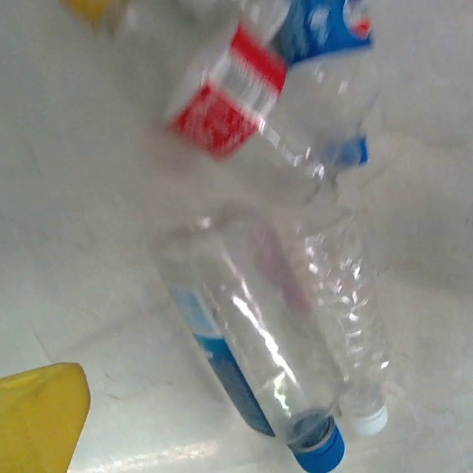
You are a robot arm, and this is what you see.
Tell me how much farther the gripper must advance to line up with the blurred red-labelled bottle located at (230, 94).
(a) 55 millimeters (b) 110 millimeters (c) 220 millimeters (d) 440 millimeters
Answer:
(b) 110 millimeters
Tell me whether the blurred red-labelled bottle located at (230, 94) is left or right of the end effector.
(a) right (b) left
Answer:
(b) left
In the left-right direction, how far is the blue-labelled bottle located at (323, 33) from the fingers?
(a) left 26 millimeters (b) right 26 millimeters
Answer:
(b) right 26 millimeters
I need the approach-axis distance from the fingertips to the blue-labelled bottle located at (323, 33).
(a) 766 millimeters (b) 374 millimeters (c) 182 millimeters (d) 89 millimeters
Answer:
(c) 182 millimeters
Which way, up or down in its own camera frame, should the end effector shift to point directly at the blurred red-labelled bottle located at (230, 94)?
(a) down (b) up
Answer:
(b) up
